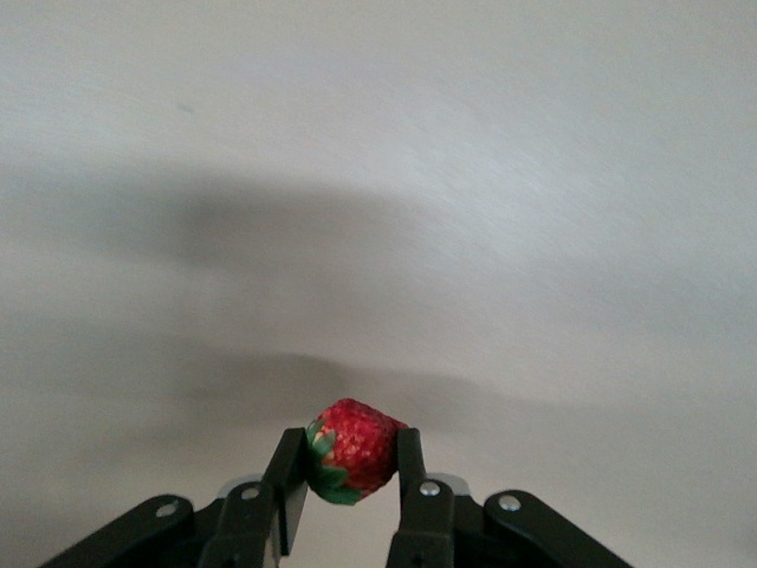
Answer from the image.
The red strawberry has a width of 0.030 m.
